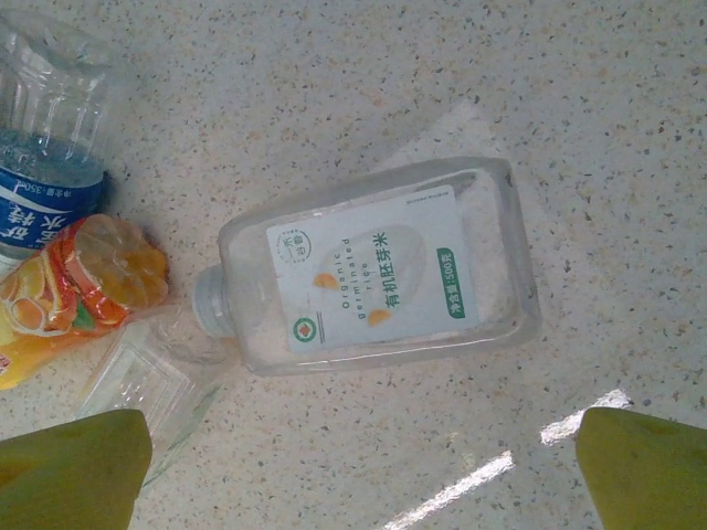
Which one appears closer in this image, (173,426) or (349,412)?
(173,426)

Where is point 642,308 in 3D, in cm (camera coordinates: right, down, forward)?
(14.0, 1.9, 20.9)

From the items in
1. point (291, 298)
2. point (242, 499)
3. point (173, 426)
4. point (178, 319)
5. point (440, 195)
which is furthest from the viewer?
point (242, 499)

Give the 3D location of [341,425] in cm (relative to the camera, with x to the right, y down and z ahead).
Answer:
(-0.8, 9.1, 25.2)

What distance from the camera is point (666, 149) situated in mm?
204

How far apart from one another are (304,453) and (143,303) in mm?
128

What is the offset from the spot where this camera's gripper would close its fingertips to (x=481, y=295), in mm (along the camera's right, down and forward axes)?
(50, -24, 84)

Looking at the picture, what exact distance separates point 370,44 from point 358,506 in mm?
263

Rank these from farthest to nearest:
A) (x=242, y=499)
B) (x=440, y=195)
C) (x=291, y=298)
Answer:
(x=242, y=499) > (x=291, y=298) > (x=440, y=195)

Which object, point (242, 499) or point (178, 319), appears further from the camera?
point (242, 499)

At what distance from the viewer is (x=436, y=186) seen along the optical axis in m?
0.179

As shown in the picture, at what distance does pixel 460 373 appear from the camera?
233 millimetres

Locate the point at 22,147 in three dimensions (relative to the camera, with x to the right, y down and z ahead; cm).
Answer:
(-17.4, -6.4, 22.4)

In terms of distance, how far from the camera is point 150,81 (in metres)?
0.274

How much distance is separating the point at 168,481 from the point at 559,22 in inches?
13.97

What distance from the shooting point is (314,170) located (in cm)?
24.9

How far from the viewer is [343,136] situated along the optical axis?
24.4 centimetres

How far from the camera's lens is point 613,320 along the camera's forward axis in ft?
0.699

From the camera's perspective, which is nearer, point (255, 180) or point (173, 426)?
point (173, 426)

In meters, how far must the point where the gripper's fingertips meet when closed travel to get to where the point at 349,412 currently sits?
0.165

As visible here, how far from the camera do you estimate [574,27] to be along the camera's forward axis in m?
0.212

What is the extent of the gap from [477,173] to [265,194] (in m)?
0.132

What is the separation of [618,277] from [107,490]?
0.223m

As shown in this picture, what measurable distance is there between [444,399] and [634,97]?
0.586 feet

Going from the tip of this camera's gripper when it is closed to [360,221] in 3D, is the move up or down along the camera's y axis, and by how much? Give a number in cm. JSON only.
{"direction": "up", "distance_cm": 5.6}

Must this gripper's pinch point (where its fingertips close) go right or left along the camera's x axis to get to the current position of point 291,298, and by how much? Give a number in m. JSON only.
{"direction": "left", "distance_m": 0.031}

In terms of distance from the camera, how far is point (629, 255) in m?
0.210
